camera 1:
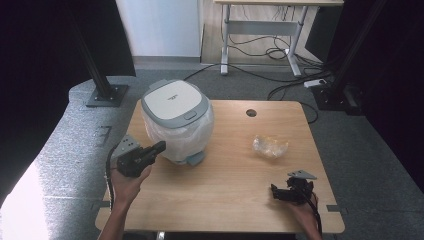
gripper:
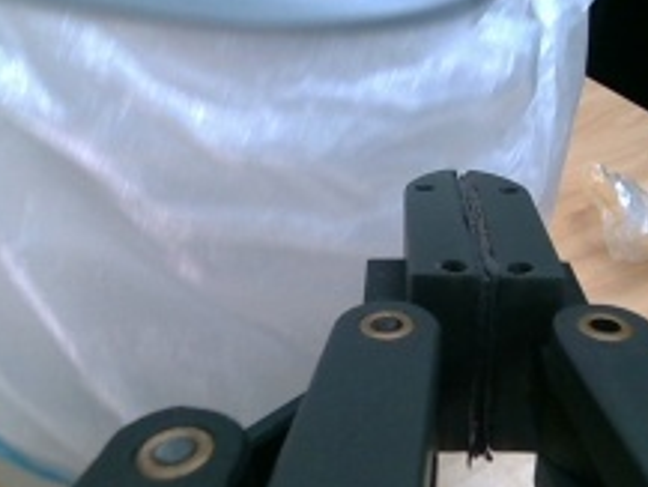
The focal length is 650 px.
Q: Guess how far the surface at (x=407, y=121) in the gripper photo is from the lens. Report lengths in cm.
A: 13.2cm or so.
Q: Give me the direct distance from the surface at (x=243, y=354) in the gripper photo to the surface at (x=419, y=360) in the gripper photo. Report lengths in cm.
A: About 9.9cm, straight-line.
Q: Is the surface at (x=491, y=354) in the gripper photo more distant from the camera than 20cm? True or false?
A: false
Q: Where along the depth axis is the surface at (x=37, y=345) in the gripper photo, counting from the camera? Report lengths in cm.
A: I'd say 15.7cm.
